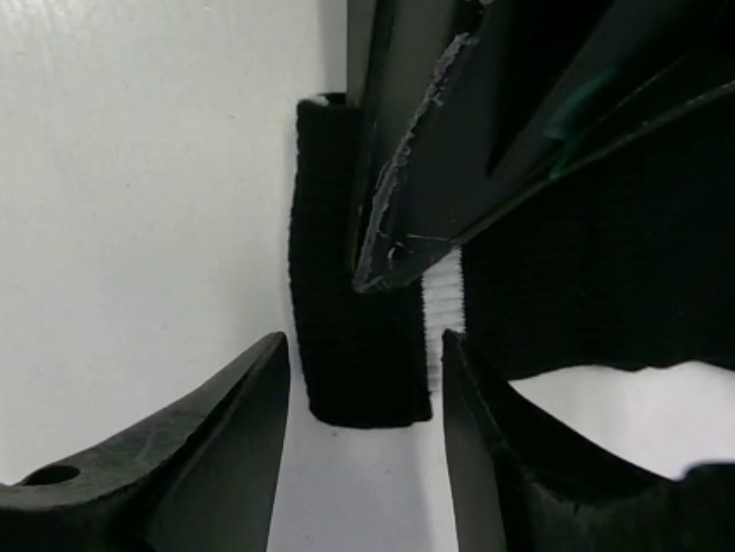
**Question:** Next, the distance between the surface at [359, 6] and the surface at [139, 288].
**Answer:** 81 mm

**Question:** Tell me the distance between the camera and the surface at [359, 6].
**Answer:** 124 mm

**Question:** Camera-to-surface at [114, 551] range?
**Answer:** 59 mm

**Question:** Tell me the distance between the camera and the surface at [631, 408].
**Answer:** 191 mm

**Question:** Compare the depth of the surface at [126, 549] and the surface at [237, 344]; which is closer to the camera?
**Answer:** the surface at [126, 549]

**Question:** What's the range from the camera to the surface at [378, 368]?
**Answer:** 173 mm

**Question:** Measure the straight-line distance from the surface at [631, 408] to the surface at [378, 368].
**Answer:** 76 mm

